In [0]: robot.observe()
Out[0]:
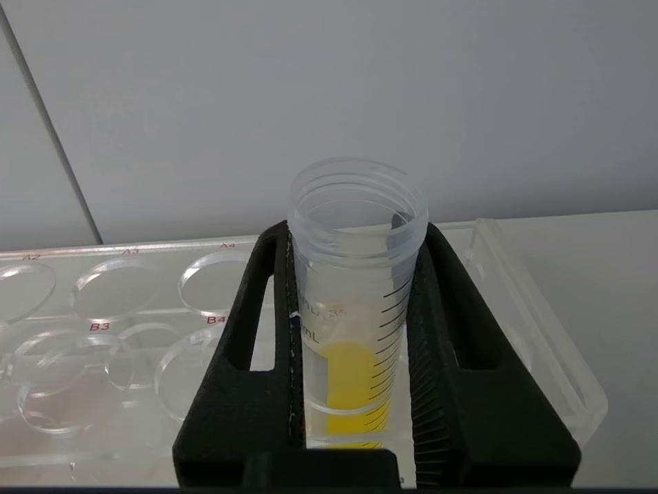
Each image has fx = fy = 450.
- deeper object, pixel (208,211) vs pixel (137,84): pixel (208,211)
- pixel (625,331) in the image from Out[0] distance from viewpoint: 22 centimeters
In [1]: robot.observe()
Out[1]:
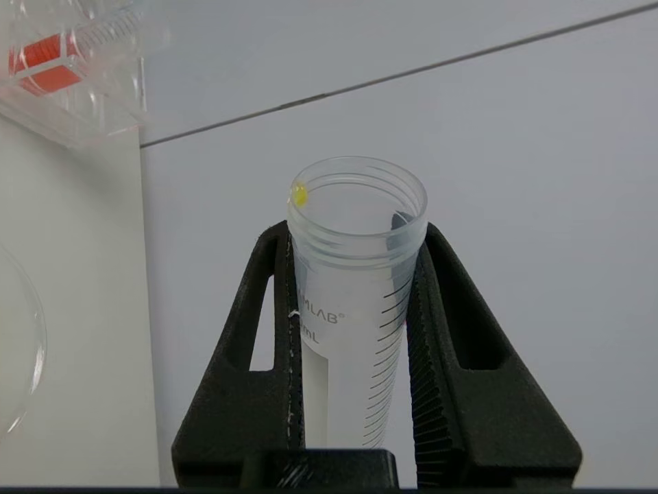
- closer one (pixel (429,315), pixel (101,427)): pixel (429,315)
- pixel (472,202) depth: 38 centimeters
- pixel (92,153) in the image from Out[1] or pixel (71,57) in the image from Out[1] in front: pixel (71,57) in the image from Out[1]
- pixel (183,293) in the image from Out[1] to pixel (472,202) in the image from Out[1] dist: 27 centimeters
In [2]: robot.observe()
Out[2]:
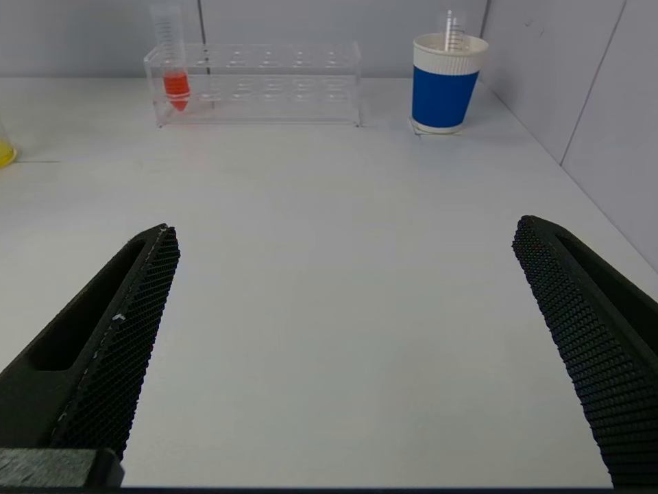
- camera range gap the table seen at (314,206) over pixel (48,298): 10 centimeters
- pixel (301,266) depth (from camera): 32 centimeters
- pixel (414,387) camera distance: 25 centimeters
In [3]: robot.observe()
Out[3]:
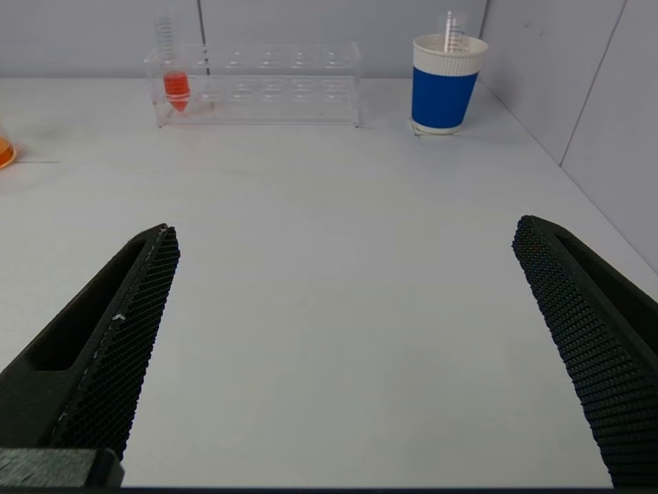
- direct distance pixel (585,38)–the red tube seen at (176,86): 42 centimeters
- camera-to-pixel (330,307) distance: 29 centimeters
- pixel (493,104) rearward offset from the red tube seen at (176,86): 9 centimeters
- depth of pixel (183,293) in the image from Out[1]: 42 centimeters
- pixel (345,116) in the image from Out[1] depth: 41 centimeters
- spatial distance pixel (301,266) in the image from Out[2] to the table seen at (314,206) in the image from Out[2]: 8 centimeters
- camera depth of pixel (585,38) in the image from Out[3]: 42 centimeters
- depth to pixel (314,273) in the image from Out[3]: 32 centimeters
